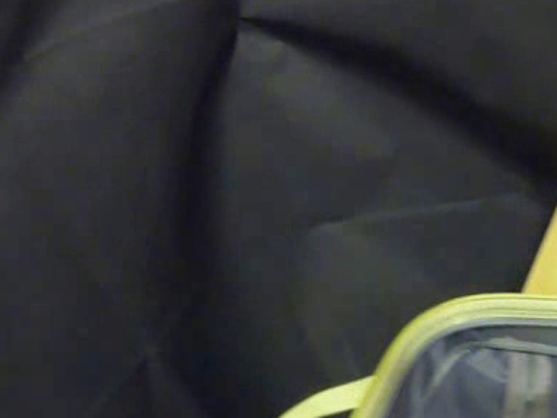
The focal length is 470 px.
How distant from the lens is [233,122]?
0.675m

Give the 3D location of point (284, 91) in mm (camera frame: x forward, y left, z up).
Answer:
(658, 7, 188)

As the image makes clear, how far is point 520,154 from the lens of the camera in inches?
22.35

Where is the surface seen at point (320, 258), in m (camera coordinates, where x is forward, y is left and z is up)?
(0.733, -0.068, -0.088)

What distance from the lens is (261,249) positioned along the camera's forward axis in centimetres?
73.2

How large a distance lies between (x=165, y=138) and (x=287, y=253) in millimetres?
283

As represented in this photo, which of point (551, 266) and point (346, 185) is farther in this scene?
point (346, 185)

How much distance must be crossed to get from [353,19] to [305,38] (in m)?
0.078

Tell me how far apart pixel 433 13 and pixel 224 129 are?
12.79 inches

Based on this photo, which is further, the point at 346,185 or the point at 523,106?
the point at 346,185

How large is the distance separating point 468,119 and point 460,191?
132mm

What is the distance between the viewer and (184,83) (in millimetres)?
631

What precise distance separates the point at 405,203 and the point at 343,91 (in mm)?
216

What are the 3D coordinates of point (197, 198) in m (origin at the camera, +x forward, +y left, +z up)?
(0.697, 0.124, 0.022)

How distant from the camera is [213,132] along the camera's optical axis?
2.213 ft

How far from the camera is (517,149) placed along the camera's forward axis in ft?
1.852

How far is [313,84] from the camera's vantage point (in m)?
0.644

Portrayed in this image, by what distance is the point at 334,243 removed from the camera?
0.724 metres

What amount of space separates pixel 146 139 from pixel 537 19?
501 millimetres

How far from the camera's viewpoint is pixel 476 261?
0.682 m
